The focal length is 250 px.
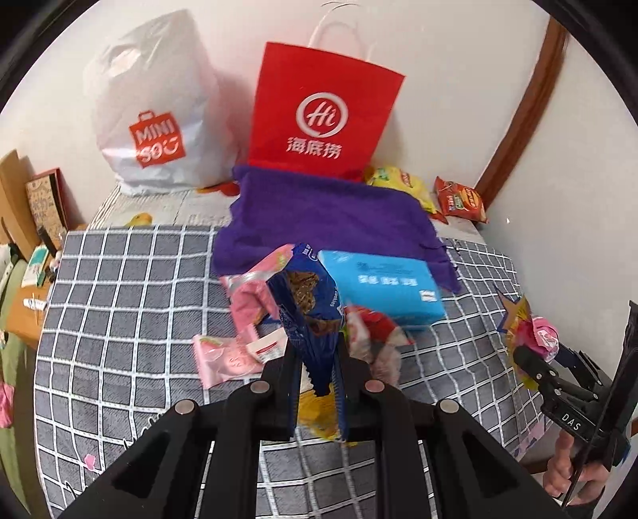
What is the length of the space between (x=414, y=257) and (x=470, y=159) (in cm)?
45.7

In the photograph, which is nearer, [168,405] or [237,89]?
[168,405]

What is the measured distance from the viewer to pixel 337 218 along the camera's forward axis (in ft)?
1.377

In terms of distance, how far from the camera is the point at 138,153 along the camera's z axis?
28.7cm

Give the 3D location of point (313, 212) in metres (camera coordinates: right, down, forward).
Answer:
(-0.002, -0.111, 0.414)

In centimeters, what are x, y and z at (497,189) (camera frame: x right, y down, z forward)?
(58.1, -28.2, 58.4)

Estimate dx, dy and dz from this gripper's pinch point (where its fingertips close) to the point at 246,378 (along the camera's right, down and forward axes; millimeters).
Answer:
(-70, 68, 100)

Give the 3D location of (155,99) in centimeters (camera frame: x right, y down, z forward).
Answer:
(-22.5, -25.2, 22.1)

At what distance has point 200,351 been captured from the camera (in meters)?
0.219

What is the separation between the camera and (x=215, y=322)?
10.12 inches

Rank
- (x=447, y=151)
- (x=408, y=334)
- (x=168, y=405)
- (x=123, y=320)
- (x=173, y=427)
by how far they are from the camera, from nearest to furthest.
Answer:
1. (x=173, y=427)
2. (x=168, y=405)
3. (x=123, y=320)
4. (x=408, y=334)
5. (x=447, y=151)

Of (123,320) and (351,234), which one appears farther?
(351,234)

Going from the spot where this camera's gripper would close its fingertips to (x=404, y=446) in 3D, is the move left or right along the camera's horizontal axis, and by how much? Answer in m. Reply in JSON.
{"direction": "right", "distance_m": 0.023}

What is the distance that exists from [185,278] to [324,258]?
0.174 meters

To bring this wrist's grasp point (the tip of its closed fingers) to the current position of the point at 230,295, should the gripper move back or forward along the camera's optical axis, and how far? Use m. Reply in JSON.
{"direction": "forward", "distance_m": 0.123}

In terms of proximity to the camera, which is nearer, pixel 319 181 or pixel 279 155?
pixel 279 155

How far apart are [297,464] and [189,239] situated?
30.6 centimetres

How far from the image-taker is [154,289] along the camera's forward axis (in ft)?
0.851

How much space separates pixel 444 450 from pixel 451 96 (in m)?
0.676

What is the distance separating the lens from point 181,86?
221 mm

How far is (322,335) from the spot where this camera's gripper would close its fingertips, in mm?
38

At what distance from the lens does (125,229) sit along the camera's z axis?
0.904ft

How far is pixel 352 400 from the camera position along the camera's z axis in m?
0.068

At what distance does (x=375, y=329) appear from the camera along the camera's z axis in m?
0.207

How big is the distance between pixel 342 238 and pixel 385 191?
0.580 ft

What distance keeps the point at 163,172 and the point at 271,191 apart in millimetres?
200

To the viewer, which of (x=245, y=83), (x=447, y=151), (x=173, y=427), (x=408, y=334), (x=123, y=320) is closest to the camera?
(x=173, y=427)
